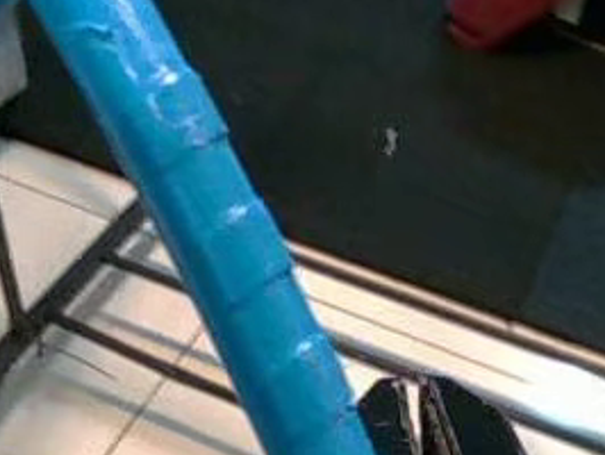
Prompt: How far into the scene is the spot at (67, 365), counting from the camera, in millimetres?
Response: about 1092 mm

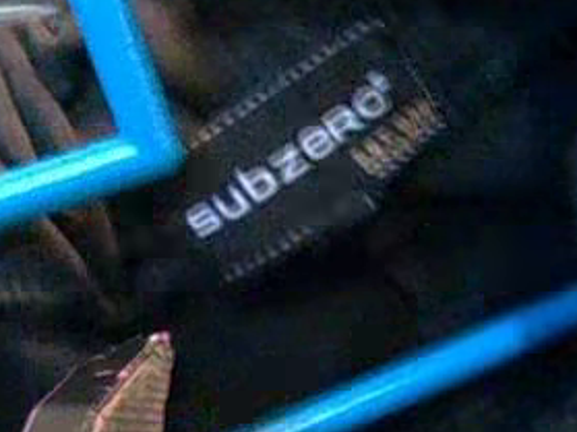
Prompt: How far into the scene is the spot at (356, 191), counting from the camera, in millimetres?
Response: about 133 mm

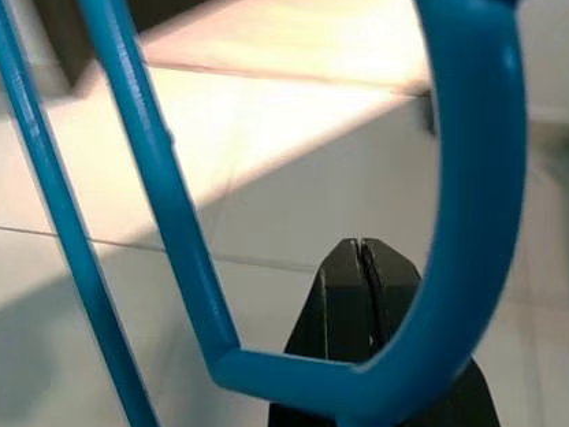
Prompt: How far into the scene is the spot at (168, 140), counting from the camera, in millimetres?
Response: about 92 mm

